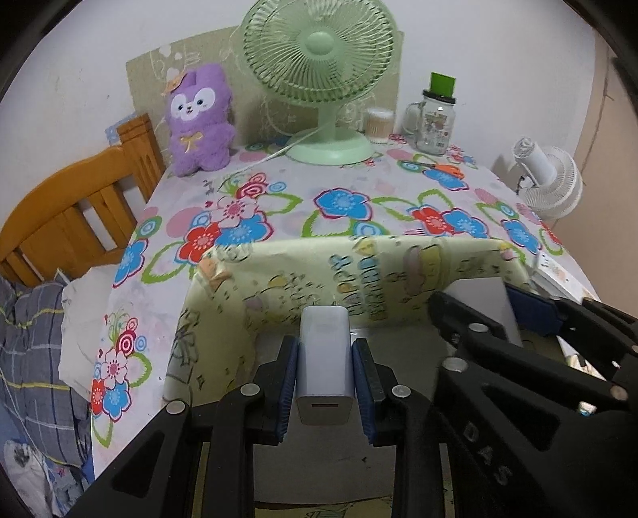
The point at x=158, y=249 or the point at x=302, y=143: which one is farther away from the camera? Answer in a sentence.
The point at x=302, y=143 is deeper.
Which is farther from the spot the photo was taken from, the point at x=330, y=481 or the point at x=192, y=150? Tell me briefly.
The point at x=192, y=150, by depth.
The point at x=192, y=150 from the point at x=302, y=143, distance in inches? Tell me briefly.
Somewhere around 8.0 in.
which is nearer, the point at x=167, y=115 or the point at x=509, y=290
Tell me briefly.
Going with the point at x=509, y=290.
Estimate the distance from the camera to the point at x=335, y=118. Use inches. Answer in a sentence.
Its depth is about 16.0 in.
